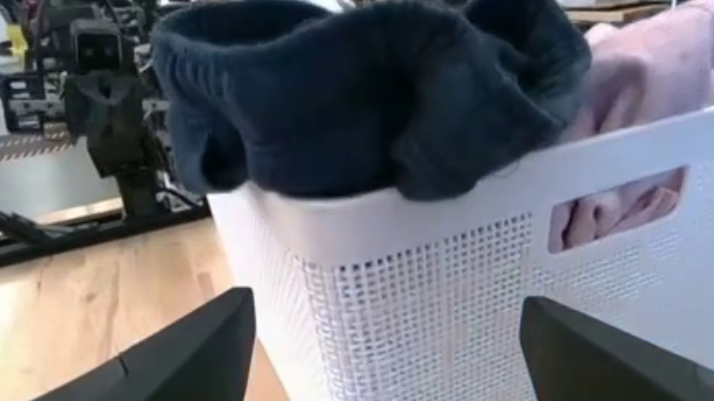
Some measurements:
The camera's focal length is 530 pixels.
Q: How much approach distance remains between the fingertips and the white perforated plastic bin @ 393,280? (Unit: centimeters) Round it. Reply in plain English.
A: The approach-axis offset between the TCP and the white perforated plastic bin @ 393,280 is 9 cm.
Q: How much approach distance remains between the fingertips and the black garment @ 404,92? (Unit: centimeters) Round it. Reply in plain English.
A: The approach-axis offset between the TCP and the black garment @ 404,92 is 8 cm.
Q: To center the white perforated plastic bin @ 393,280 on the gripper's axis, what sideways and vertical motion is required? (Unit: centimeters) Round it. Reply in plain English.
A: Aligning the claw with the white perforated plastic bin @ 393,280 in the gripper frame takes 1 cm to the right and 3 cm down.
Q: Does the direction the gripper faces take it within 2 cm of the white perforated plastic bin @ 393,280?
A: no
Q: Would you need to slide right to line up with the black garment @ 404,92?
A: yes
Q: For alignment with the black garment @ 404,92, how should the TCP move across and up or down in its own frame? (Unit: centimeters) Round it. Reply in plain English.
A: The sideways and vertical offset from the gripper's axis to the black garment @ 404,92 is 1 cm to the right and 4 cm up.
